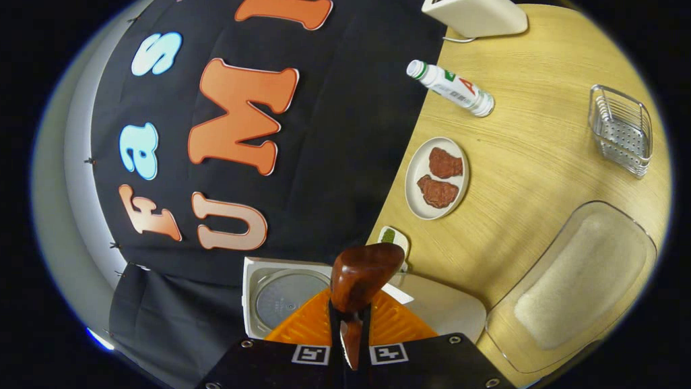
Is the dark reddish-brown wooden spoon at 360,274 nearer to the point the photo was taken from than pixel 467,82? yes
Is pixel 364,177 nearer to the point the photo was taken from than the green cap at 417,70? no
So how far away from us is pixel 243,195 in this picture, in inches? approximately 26.7 in
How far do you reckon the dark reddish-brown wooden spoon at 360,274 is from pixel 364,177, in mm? approximately 673 mm
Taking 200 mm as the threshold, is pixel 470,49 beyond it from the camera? yes
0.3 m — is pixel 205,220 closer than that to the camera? no
